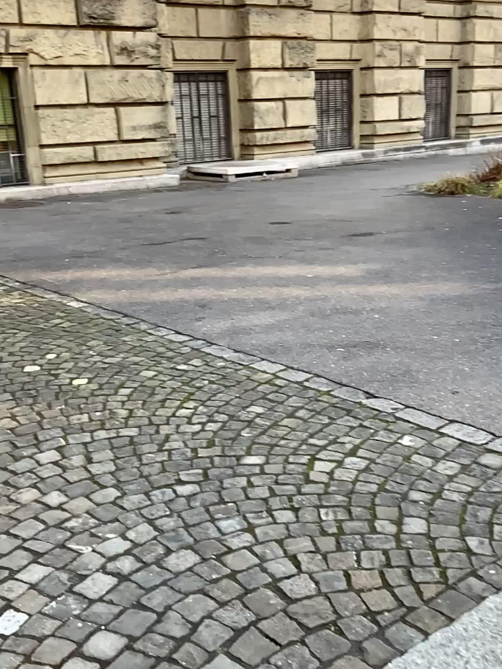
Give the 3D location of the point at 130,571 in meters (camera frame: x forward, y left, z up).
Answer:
(2.34, 0.35, -0.68)

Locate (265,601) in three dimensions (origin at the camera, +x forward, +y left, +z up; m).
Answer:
(2.18, -0.04, -0.72)

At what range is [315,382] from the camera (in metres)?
3.79

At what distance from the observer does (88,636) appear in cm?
205

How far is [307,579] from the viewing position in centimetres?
227

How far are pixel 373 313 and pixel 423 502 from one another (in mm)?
2390

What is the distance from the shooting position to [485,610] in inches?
82.0

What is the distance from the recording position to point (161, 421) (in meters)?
3.42

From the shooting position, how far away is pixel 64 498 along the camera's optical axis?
279cm

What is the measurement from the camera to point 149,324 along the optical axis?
15.8 ft

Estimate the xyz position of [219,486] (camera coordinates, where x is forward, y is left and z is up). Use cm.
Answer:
(284, 11, -53)

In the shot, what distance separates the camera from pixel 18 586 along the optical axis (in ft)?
7.48

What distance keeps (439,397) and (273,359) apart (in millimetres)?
939

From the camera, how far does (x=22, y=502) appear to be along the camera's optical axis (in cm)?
278
